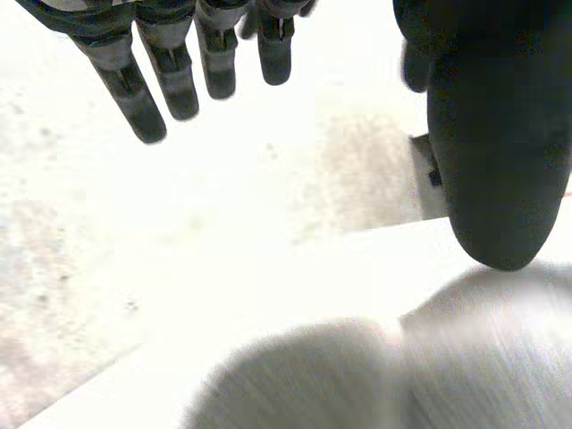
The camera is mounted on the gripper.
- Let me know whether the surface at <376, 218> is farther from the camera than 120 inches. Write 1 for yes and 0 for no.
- 0
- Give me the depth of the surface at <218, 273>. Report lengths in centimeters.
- The depth is 76.8 centimeters.
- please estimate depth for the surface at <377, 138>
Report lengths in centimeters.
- It's about 139.1 centimeters away.
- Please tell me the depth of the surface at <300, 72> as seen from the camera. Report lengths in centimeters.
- The surface at <300, 72> sits about 110.2 centimeters away.
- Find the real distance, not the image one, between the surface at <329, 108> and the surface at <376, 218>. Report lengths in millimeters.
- About 429 millimeters.
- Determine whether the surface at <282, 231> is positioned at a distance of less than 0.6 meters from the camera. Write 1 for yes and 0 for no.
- 0
